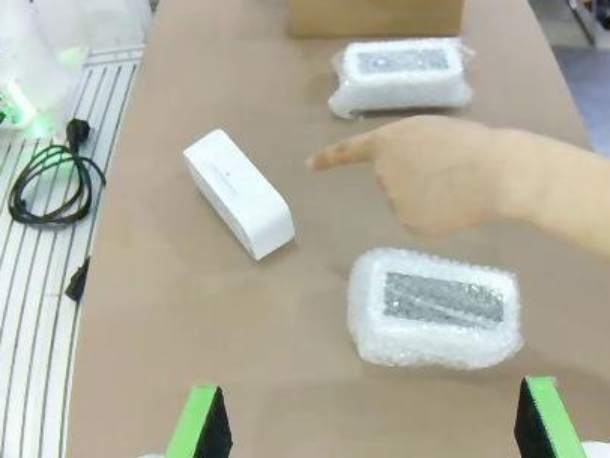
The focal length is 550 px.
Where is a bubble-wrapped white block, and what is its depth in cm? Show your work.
Location: (418, 308)
Edge pixels: (349, 305), (519, 313)
Size in pixels = √((519 − 349)² + (313 − 305)²) = 170 px
True size ≈ 15.0 cm
Depth = focal length × true size / size in pixels = 550 × 15.0 / 170 = 48.5 cm
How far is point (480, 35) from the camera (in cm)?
75.6
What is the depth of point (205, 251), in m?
0.56
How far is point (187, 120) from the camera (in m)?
0.65
